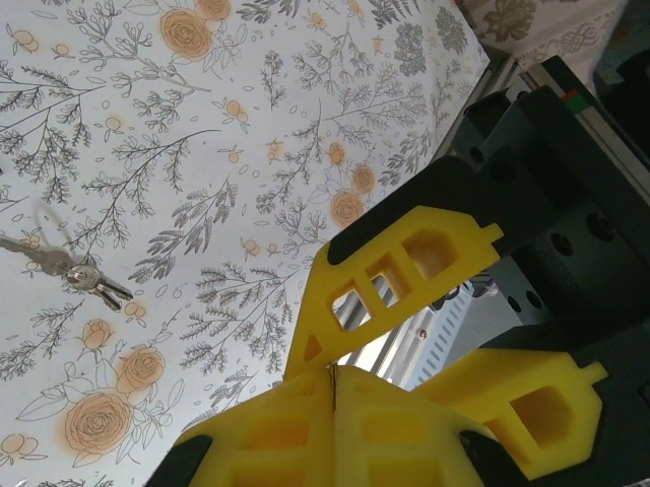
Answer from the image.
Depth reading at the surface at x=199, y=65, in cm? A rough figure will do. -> 32 cm
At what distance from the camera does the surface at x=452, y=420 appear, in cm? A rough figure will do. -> 7 cm
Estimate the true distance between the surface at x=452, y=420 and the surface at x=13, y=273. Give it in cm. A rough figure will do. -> 27 cm
